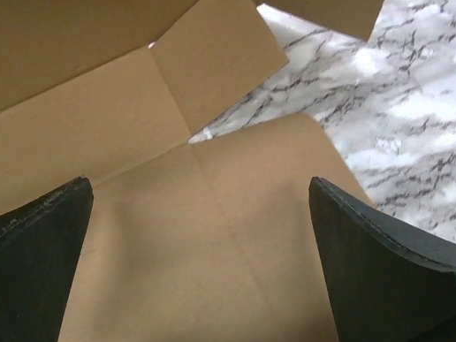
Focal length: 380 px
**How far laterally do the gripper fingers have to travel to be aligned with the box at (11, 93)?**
Close to 9.3 centimeters to the left.

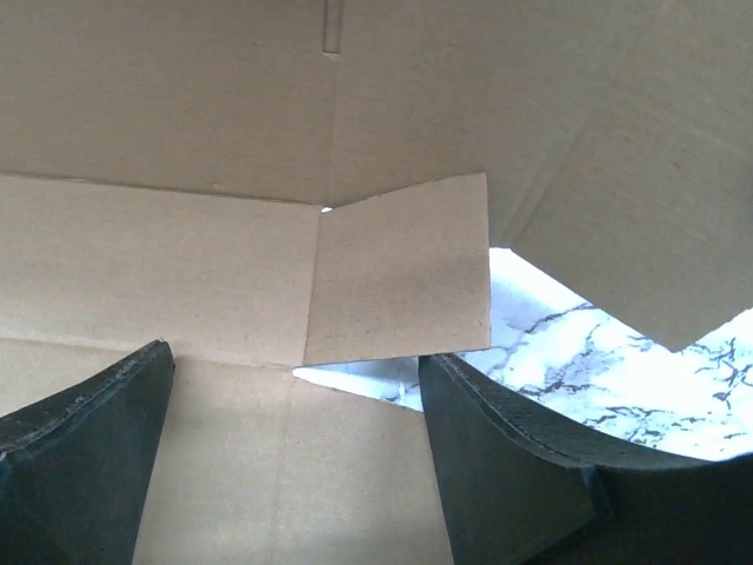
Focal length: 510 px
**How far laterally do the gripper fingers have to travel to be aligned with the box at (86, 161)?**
Close to 7.3 centimeters to the left.

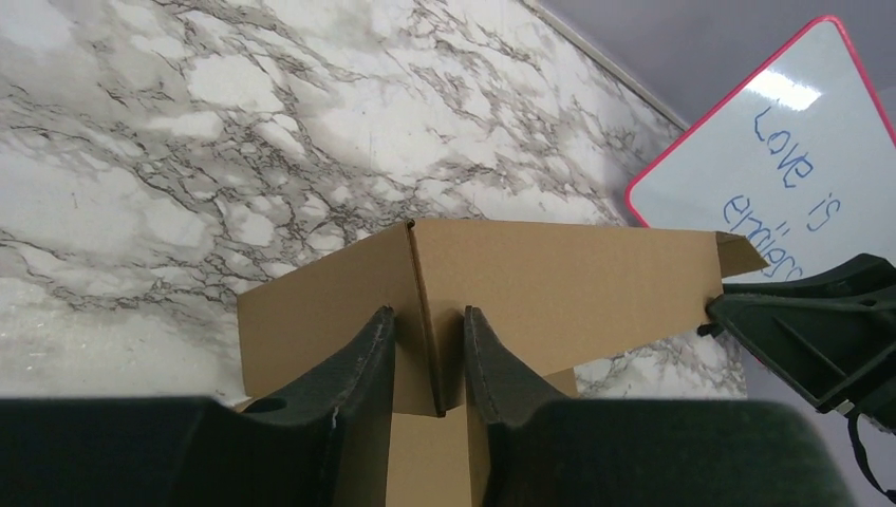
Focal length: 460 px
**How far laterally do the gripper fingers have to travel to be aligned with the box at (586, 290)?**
Close to 6.5 centimeters to the right.

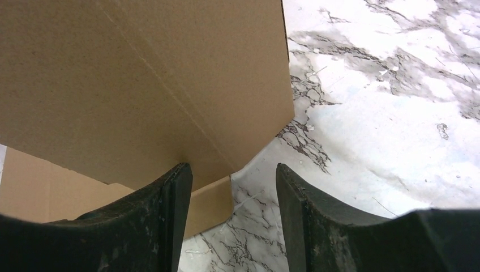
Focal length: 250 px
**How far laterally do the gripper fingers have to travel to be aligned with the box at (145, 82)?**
Close to 3.0 centimeters to the left.

